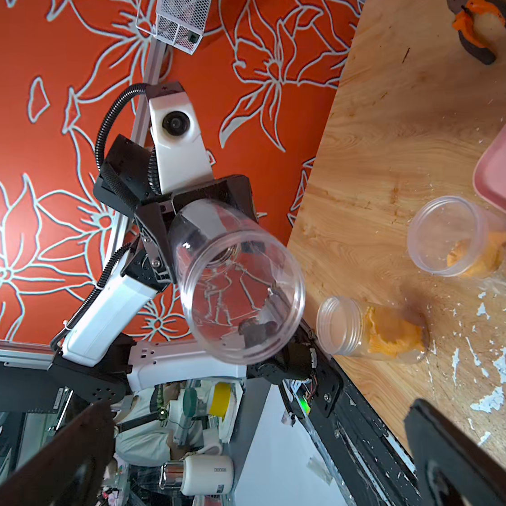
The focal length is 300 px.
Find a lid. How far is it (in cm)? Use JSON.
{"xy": [340, 319], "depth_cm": 34.9}
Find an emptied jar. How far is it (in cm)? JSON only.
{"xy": [364, 330], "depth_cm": 34.8}
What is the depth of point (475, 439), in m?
0.31
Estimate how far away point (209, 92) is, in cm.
71.2
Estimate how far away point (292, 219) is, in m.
0.86
